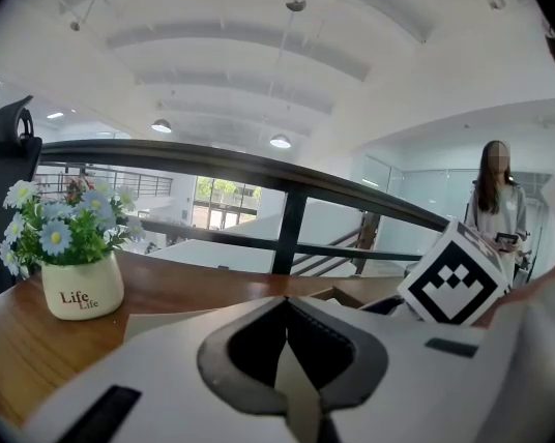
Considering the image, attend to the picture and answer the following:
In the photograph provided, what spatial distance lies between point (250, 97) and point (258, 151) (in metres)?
2.292

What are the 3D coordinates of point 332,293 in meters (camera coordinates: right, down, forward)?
(0.110, 0.144, 0.286)

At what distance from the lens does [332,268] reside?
2.238 meters

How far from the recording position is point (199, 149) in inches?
13.53

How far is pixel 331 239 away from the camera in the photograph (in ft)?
7.194

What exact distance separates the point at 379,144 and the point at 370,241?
1725 millimetres

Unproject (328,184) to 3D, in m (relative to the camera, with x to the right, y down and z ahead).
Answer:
(0.142, -0.103, 0.416)

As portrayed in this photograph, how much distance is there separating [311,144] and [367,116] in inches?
108.11

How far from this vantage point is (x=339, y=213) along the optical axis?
2.191 metres

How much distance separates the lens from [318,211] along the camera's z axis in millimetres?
2105

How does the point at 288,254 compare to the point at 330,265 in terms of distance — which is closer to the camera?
the point at 288,254

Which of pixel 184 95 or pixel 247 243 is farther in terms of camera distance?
pixel 184 95

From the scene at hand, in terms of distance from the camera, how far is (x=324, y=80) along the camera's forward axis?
8.904ft

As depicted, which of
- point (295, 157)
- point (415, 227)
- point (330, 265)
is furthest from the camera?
point (295, 157)

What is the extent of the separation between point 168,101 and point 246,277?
20.383 ft

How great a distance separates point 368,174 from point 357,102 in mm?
1681

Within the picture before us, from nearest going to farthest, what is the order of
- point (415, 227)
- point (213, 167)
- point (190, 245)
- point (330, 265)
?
point (213, 167) → point (190, 245) → point (330, 265) → point (415, 227)

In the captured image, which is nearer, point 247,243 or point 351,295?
point 351,295

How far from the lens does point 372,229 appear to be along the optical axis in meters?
2.198

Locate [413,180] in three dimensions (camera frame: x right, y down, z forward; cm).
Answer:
(343.1, -104.1, 312.8)

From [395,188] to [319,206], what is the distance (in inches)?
118.31

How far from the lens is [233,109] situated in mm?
4363

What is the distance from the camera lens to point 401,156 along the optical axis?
3189 mm
